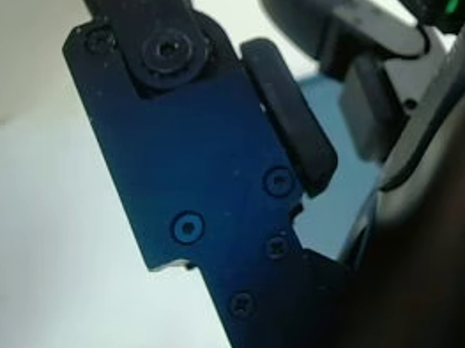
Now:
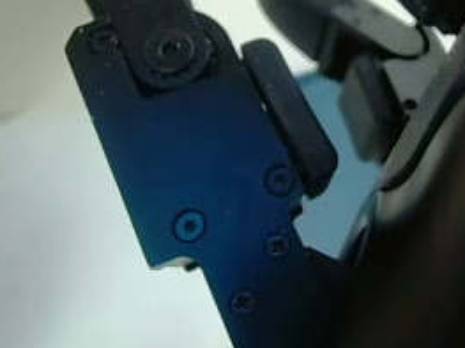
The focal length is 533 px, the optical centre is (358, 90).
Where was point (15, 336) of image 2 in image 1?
[2, 343]
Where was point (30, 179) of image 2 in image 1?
[20, 185]
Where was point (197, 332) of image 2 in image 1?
[185, 340]
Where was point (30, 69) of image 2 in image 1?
[21, 76]
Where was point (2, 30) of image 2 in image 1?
out of view
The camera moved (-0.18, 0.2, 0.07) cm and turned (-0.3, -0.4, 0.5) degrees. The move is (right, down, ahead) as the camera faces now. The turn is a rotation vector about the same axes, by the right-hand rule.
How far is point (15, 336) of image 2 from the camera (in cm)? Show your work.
Match in image 1: (2, 343)
Lens distortion: small
Without the rotation = (2, 343) rotated by (0.3, 0.4, -0.5) degrees = (10, 341)
Shift in x = 10 − 15 = -5 px, too small to triangulate
Estimated depth ≈ 16.7 cm
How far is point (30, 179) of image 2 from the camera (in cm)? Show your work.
Match in image 1: (20, 185)
Lens distortion: small
Without the rotation = (20, 185) rotated by (0.3, 0.4, -0.5) degrees = (26, 185)
Shift in y = 185 − 179 = 6 px, too small to triangulate
Estimated depth ≈ 19.2 cm
